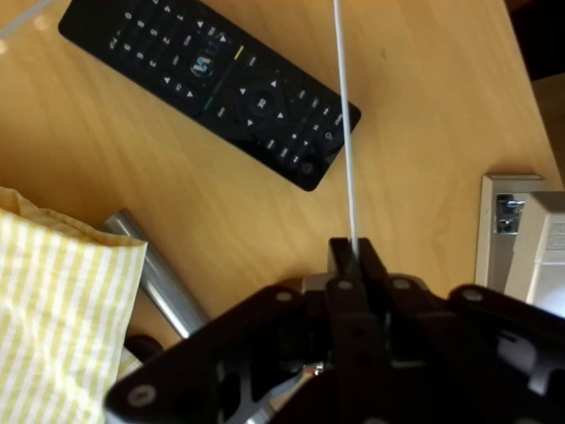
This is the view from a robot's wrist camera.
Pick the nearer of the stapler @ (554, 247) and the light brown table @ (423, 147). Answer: stapler
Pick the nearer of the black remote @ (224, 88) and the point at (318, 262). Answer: black remote @ (224, 88)
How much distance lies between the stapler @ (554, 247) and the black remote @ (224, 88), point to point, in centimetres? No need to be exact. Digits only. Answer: 19
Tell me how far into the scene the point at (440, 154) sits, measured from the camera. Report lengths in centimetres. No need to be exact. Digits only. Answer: 28
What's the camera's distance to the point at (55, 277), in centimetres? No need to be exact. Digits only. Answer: 23
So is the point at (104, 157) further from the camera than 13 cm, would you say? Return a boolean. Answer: true
